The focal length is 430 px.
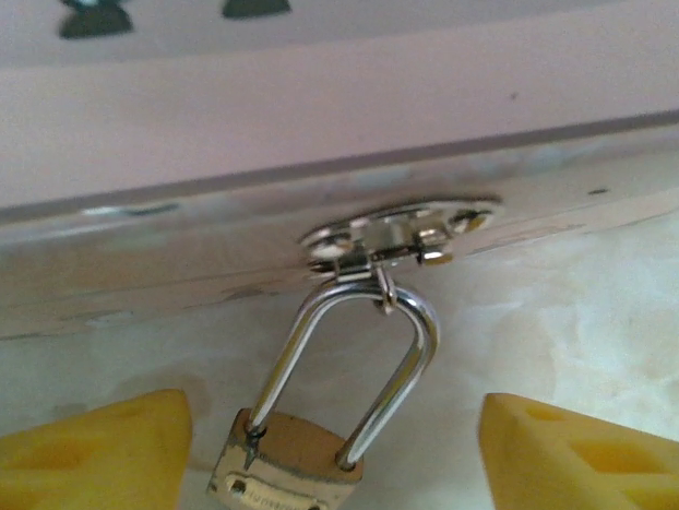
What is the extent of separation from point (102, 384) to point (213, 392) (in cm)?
2.9

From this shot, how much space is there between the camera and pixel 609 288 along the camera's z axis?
0.131 meters

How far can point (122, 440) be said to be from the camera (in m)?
0.068

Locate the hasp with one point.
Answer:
[398, 234]

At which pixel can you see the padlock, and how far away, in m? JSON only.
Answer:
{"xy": [282, 472], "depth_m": 0.089}

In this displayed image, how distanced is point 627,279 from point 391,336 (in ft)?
0.250

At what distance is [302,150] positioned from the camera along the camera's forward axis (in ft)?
0.127

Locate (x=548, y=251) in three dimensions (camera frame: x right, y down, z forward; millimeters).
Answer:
(64, -1, 131)

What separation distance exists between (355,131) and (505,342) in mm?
103

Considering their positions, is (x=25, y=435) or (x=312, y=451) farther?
(x=312, y=451)

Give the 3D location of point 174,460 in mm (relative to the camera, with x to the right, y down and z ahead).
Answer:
(-34, 42, 86)

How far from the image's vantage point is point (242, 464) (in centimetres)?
9.0

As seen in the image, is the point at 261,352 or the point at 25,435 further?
the point at 261,352

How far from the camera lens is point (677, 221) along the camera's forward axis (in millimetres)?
138

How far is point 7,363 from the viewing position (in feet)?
0.358

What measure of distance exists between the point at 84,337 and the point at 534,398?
0.410 ft

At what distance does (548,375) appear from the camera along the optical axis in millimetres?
123

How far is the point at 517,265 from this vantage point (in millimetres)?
129

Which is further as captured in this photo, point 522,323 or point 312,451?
point 522,323
